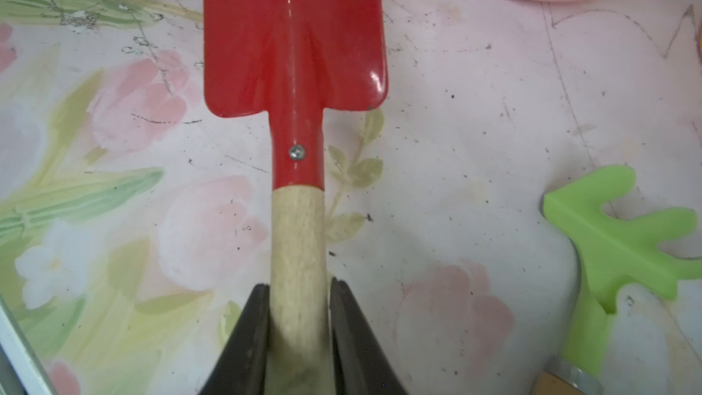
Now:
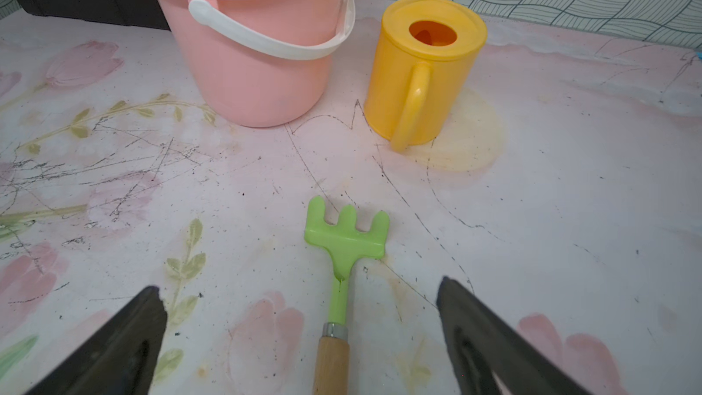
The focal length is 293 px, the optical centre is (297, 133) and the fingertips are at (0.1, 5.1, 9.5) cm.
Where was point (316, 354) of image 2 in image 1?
[529, 385]
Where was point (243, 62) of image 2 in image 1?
out of view
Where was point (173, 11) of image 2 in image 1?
out of view
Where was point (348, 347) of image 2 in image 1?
out of view
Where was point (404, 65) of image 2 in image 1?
out of view
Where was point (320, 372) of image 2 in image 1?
out of view
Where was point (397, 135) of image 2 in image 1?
out of view
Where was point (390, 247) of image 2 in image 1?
[685, 288]
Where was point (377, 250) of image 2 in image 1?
[663, 284]
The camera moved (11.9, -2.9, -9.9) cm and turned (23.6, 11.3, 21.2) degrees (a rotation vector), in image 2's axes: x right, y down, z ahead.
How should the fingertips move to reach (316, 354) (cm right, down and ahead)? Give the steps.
Same point in image 1: (529, 385)
Lens distortion: small
With the camera's turn undone = (529, 385) rotated by (-23.6, -11.3, -21.2) degrees = (643, 466)
Disparity in x = 643 - 316 = 327 px
Pixels from centre = 643 - 297 = 346 px
Depth = (focal length × move right - pixels from centre × move ahead) / disparity = (293 × 11.9 - 346 × (-9.9)) / 327 = (3486.7 - (-3425.4)) / 327 = 6912.1 / 327 = 21.1 cm
Right of the camera ≈ 1.4 cm
Down from the camera ≈ 14.9 cm
From the fingertips = (right, down, depth) - fingertips = (1.4, 14.9, 21.1) - (0.1, 5.1, 9.5) = (1.3, 9.8, 11.6) cm
Between the fingers? no
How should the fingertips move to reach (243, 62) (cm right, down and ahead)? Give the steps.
Same point in image 1: out of view, so can't triangulate
Estimated depth ≈ 26.4 cm
Right of the camera ≈ -4.9 cm
Down from the camera ≈ -6.0 cm
From the fingertips = (right, down, depth) - fingertips = (-4.9, -6.0, 26.4) - (0.1, 5.1, 9.5) = (-5.0, -11.1, 16.9) cm
Between the fingers? no
